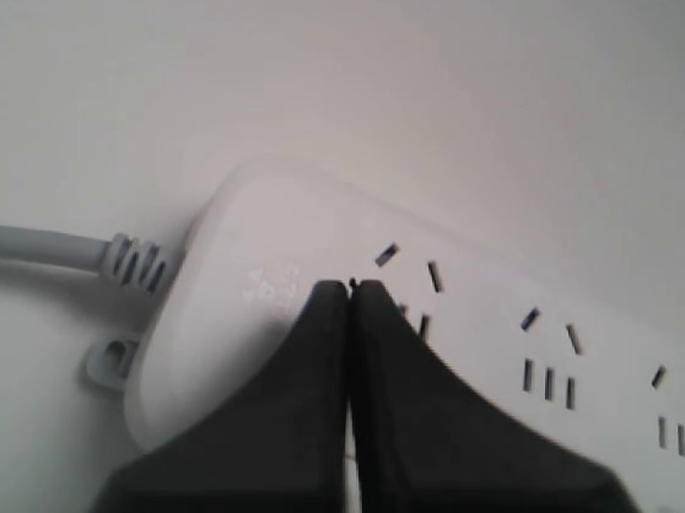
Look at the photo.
The arm's lateral step to align the jaws with the power strip at <621, 395> is 2.9 inches right.
